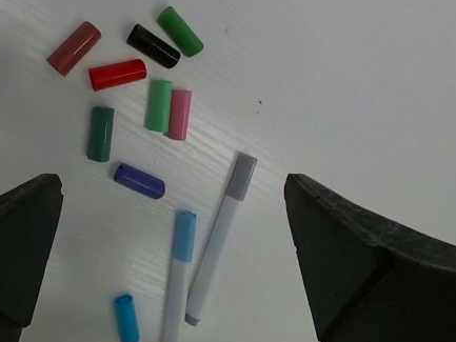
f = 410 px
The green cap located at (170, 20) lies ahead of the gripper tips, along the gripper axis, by 0.116m.
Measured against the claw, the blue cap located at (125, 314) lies left.
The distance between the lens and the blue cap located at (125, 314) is 0.259m.
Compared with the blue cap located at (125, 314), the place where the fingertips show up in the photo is higher.
